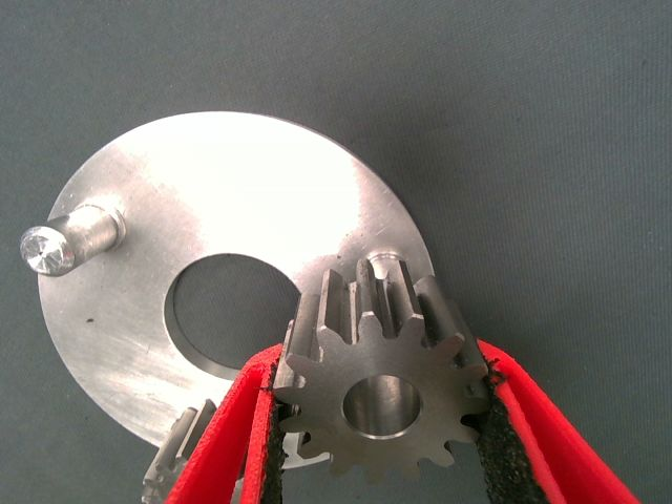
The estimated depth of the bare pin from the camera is 0.10 m.
